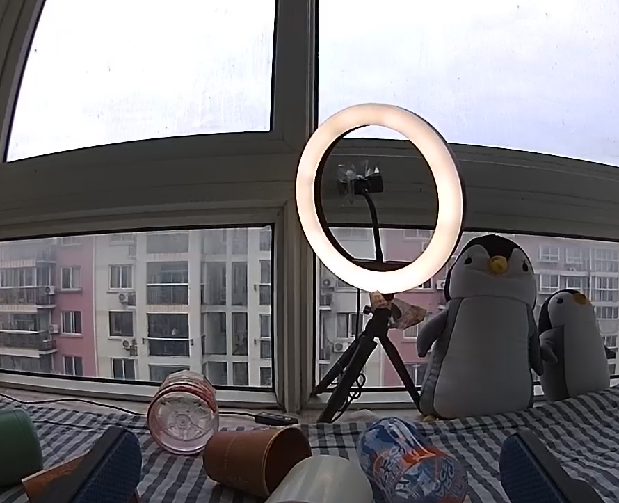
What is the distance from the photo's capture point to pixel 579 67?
763 millimetres

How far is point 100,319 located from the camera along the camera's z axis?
0.753 meters

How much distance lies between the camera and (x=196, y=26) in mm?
750

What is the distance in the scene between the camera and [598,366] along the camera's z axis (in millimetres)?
578

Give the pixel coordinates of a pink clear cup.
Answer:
(183, 423)

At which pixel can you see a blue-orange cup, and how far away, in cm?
(411, 475), 28.4 cm

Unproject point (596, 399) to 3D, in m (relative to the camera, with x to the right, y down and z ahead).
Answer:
(0.430, 0.208, 0.509)

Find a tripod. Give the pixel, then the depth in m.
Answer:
(359, 348), 0.590 m

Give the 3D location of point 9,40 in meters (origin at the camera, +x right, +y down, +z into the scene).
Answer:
(-0.698, -0.526, 0.737)

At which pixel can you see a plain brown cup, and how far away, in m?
(254, 458), 0.327 m

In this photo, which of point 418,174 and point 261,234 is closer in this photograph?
point 418,174

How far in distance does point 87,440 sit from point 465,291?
22.73 inches

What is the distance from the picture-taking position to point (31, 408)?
1.759 feet

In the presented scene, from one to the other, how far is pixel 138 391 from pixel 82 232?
1.037ft

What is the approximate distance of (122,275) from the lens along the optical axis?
2.481 feet

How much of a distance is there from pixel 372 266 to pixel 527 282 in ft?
0.827

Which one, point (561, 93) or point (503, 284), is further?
point (561, 93)

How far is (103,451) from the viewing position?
0.085 m

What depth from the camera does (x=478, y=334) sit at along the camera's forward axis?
59.5 centimetres

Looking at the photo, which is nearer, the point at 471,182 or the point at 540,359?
the point at 540,359

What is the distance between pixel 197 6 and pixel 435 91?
1.651 feet
